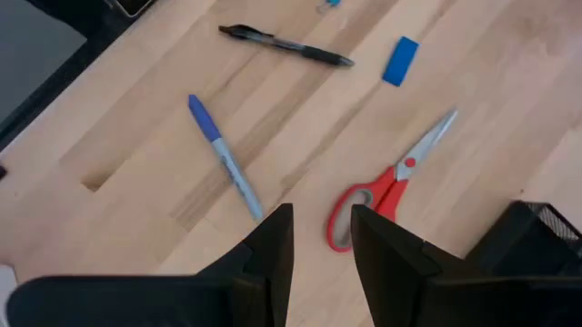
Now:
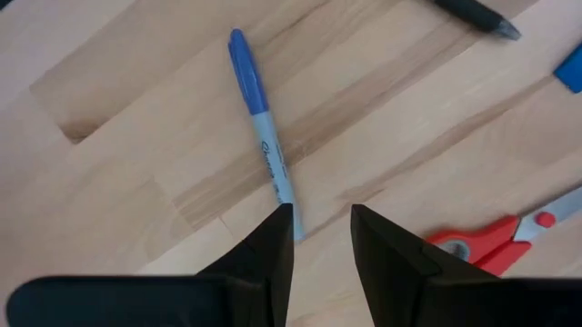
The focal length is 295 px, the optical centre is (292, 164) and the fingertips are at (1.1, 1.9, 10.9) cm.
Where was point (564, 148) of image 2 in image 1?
[405, 118]
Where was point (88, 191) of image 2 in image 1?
[107, 223]
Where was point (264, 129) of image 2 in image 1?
[220, 148]
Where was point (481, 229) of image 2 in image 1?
[375, 179]
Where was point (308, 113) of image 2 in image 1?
[246, 134]
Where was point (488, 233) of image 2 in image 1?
[380, 180]
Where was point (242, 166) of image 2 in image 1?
[211, 178]
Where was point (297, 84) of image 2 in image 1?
[236, 118]
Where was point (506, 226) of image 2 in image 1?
[389, 173]
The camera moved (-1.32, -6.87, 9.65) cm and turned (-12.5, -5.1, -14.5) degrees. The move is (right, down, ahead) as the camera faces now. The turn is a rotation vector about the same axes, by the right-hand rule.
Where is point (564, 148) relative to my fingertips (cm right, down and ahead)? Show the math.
Same point in image 1: (405, 118)
Lens distortion: small
Without the rotation = (405, 118) rotated by (12.5, 5.1, 14.5) degrees = (460, 83)
Shift in x = 460 - 564 = -104 px
Pixels from centre = 460 - 292 = 168 px
Depth = (focal length · move right - pixels from centre · move ahead) / shift = (295 · (-1.32) - 168 · 9.65) / (-104) = (-389.4 - 1621.2) / (-104) = -2010.6 / (-104) = 19.3 cm
Right of the camera ≈ 18.1 cm
Down from the camera ≈ -1.1 cm
Offset = (right, down, depth) - fingertips = (18.1, -1.1, 19.3) - (1.1, 1.9, 10.9) = (17.0, -3.0, 8.4) cm
Between the fingers? no
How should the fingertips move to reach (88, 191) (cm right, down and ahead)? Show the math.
Same point in image 1: (107, 223)
Lens distortion: small
Without the rotation = (107, 223) rotated by (12.5, 5.1, 14.5) degrees = (142, 115)
Shift in y = 115 - 191 = -76 px
Pixels from centre = 115 - 164 = -49 px
Depth = (focal length · move down - pixels from centre · move ahead) / shift = (295 · (-6.87) - (-49) · 9.65) / (-76) = (-2026.65 - (-472.85)) / (-76) = -1553.8 / (-76) = 20.4 cm
Right of the camera = (x - centre x) · depth / focal length = (88 - 292) · 20.4 / 295 = -14.1 cm
Down from the camera = (y - centre y) · depth / focal length = (191 - 164) · 20.4 / 295 = 1.9 cm
Offset = (right, down, depth) - fingertips = (-14.1, 1.9, 20.4) - (1.1, 1.9, 10.9) = (-15.2, 0.0, 9.5) cm
Between the fingers? no
